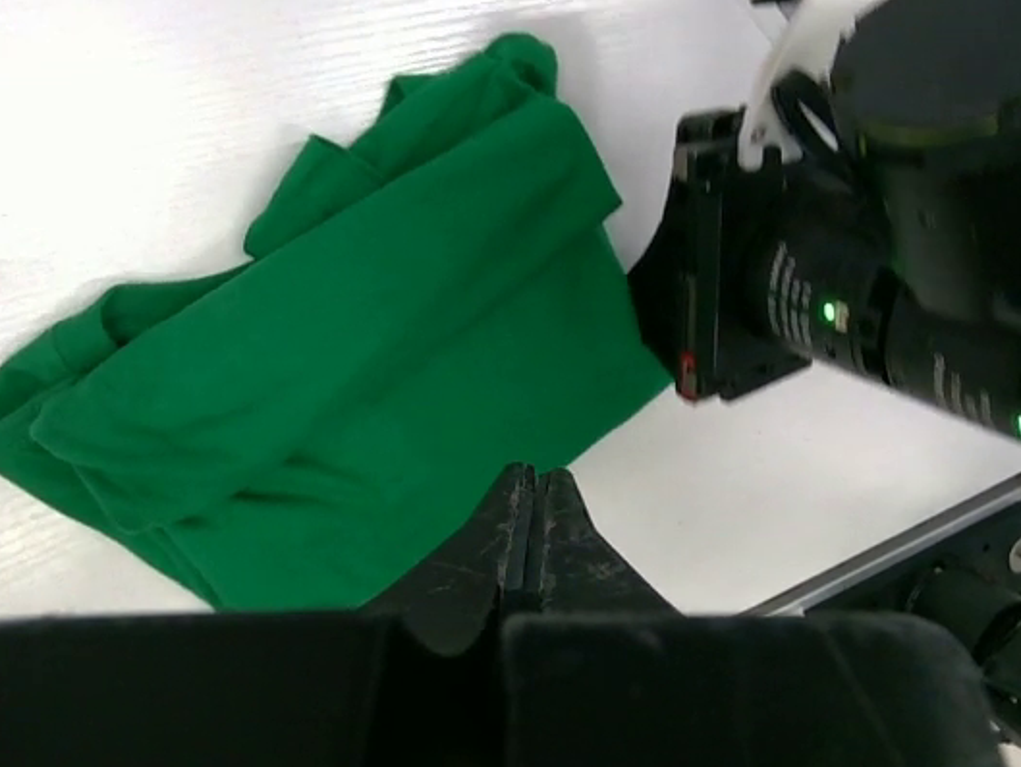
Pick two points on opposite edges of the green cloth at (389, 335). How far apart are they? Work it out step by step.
Actual span ≈ 24.1 cm
Edge pixels: (103, 532), (609, 184)
Span in pixels = √((609 - 103)² + (532 - 184)²) = 614 px
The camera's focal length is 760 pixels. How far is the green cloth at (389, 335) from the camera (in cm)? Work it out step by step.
Distance from the camera = focal length × actual span / span in pixels = 760 × 24.1 / 614 = 29.8 cm
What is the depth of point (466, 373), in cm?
32.2
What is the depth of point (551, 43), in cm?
32.4
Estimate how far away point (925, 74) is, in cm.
14.0
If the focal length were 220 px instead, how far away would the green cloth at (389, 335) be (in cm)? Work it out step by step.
Distance from the camera = focal length × actual span / span in pixels = 220 × 24.1 / 614 = 8.6 cm
